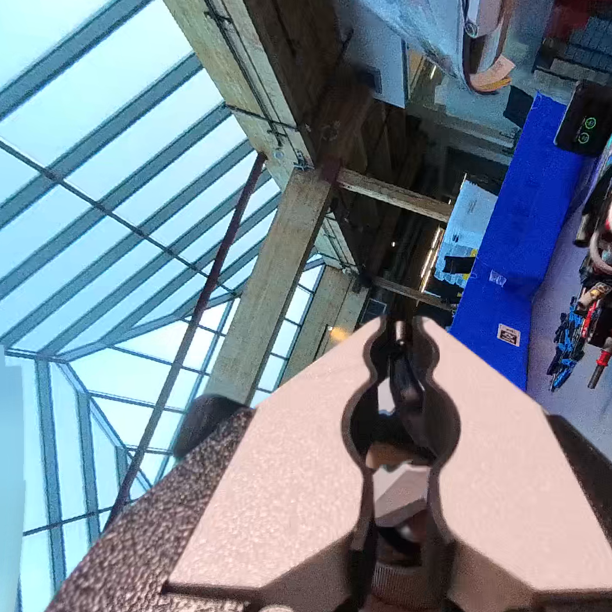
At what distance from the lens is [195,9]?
15.051ft

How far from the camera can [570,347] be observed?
343 millimetres

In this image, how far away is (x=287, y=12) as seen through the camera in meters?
5.272

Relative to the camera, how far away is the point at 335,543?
65mm

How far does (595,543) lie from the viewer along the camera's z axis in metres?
0.058
